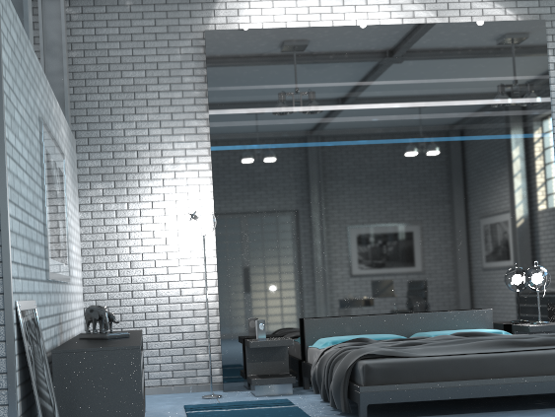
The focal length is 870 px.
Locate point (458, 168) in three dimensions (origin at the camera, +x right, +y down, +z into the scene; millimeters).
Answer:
(1769, -389, 8800)

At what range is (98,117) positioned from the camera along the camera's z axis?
8.47 metres

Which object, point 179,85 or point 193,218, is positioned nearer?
point 193,218

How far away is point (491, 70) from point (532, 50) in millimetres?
469

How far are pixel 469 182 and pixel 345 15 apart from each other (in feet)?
6.79

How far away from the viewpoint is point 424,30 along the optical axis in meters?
8.89

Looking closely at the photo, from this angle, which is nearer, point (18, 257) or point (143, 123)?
point (18, 257)

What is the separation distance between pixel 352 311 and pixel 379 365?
92.6 inches

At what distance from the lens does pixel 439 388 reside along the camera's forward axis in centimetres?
614

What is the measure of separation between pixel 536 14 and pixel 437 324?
3.34 m

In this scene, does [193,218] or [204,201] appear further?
[204,201]

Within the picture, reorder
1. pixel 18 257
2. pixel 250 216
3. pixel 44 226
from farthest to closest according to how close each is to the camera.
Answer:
pixel 250 216, pixel 44 226, pixel 18 257

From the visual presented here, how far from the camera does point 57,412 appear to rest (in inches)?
179

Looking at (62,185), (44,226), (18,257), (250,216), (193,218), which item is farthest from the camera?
(250,216)

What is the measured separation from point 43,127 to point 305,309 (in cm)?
375

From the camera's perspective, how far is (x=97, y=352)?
16.2 ft

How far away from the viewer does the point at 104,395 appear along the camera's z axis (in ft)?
16.1

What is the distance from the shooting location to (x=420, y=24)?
29.1ft

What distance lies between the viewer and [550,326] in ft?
27.1

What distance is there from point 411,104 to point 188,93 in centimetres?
219

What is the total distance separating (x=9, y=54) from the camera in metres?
4.25

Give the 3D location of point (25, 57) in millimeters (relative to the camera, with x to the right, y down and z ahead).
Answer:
(-1414, -846, 4861)

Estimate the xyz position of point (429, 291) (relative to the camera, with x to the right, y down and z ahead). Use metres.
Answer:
(1.47, 0.81, 8.64)
